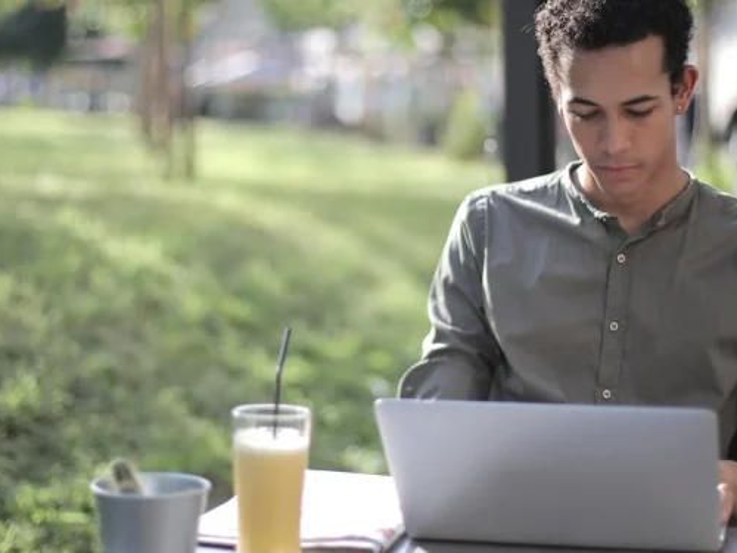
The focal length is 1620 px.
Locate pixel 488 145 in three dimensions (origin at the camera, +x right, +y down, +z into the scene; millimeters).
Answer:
(320, -350, 4319)

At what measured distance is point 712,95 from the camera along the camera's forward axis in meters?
22.1

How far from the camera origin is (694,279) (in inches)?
79.3

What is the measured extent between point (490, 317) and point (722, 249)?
31cm

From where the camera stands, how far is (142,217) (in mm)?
8454

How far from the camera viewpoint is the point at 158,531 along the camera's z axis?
1390mm

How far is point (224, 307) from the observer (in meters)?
7.43

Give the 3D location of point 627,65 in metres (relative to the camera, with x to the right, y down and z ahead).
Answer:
(0.31, -0.25, 1.91)

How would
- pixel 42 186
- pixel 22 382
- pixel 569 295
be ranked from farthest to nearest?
1. pixel 42 186
2. pixel 22 382
3. pixel 569 295

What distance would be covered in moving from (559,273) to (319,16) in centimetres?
1013

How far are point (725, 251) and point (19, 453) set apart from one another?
337cm

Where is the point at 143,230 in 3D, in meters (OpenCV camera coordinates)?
(-1.13, -0.23, 8.23)

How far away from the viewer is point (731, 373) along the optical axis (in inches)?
78.3

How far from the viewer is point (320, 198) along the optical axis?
11.7 m

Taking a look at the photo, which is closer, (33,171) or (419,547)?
(419,547)

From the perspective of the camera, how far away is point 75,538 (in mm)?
4532

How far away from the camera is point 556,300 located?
207cm

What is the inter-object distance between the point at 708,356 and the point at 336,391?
4.96 metres

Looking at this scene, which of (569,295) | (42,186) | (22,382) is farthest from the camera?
(42,186)

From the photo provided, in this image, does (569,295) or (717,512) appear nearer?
(717,512)

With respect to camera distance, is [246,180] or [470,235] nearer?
[470,235]

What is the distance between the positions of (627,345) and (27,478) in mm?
3166

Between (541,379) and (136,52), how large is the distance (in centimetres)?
807
